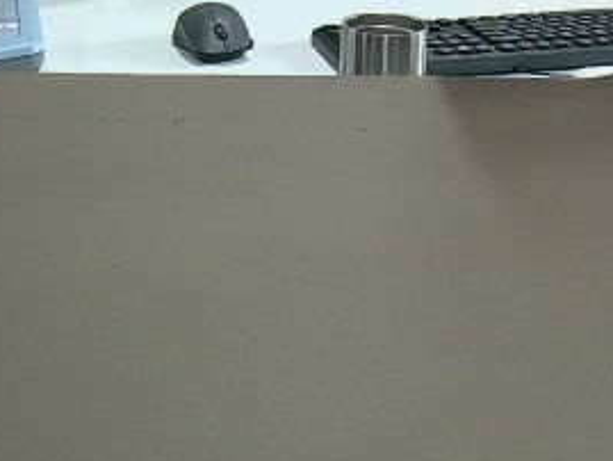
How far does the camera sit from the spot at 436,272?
From the viewpoint of this photo, the spot at 436,272 is 43.2 cm away.
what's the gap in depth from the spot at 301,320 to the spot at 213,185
In this image, the spot at 213,185 is behind the spot at 301,320 by roughly 11.3 cm.
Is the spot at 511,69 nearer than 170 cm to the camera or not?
Yes
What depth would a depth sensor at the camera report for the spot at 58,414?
In camera coordinates, the spot at 58,414 has a depth of 34.4 cm.
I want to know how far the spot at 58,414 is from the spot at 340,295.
The estimated distance from the spot at 340,295 to the spot at 58,414 is 12.1 cm.
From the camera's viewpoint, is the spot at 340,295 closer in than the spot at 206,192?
Yes
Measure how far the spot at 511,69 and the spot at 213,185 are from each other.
The spot at 511,69 and the spot at 213,185 are 55.8 cm apart.
